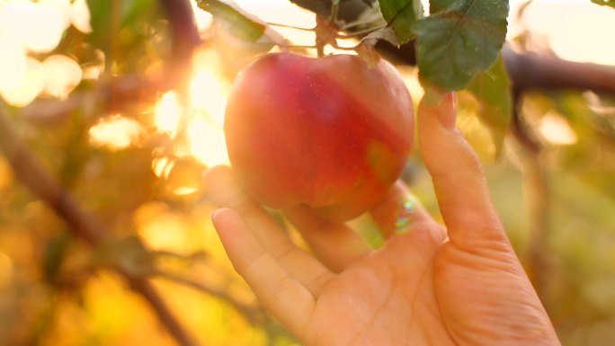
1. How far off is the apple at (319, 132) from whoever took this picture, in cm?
It's roughly 38.4 cm from the lens.
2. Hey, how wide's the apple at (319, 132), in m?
Something like 0.077 m.
